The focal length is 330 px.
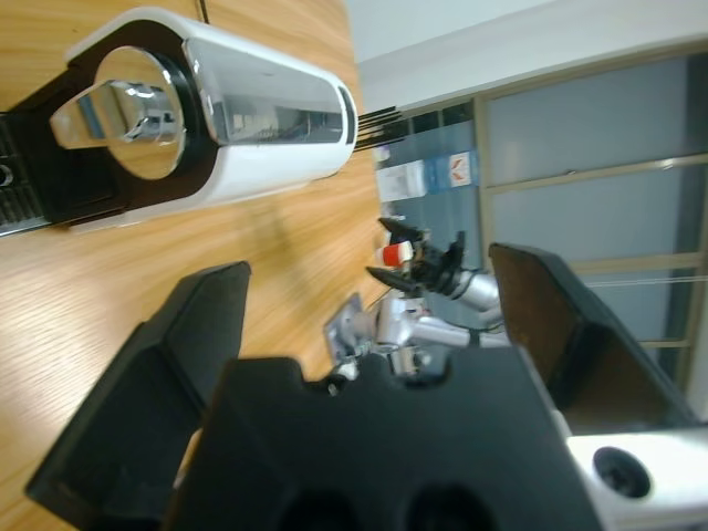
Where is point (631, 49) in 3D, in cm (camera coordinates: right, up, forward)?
(118.8, 104.6, 139.8)

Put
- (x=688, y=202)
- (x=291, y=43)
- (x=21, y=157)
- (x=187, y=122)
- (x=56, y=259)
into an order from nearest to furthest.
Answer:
(x=187, y=122), (x=21, y=157), (x=56, y=259), (x=291, y=43), (x=688, y=202)

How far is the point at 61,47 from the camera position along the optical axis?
0.277m

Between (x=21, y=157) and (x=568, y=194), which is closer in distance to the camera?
(x=21, y=157)

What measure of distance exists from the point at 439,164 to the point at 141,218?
190.7 cm

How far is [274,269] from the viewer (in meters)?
0.545

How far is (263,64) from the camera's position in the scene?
19.6cm

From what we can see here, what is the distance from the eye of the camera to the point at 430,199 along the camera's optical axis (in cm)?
206.9

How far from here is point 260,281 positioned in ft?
1.672

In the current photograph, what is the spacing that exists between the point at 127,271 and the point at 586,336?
1.251 feet

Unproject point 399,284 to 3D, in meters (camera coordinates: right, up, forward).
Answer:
(0.062, 0.003, 0.525)

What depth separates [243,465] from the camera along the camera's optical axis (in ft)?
0.145

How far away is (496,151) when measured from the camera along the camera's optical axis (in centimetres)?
187.8

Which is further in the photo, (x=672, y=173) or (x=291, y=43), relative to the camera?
(x=672, y=173)

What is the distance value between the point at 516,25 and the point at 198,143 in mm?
1919

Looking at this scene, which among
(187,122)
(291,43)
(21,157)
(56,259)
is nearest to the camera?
(187,122)

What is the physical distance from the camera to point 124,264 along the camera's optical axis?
32.4cm

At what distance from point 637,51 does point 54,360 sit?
7.287 ft

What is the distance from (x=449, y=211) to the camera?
6.755 feet

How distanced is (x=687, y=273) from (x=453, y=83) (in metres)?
1.608

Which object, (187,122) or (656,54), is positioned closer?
(187,122)

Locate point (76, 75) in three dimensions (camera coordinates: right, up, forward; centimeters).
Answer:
(-17.3, 12.8, 19.4)

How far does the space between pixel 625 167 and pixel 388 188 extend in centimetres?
124.5
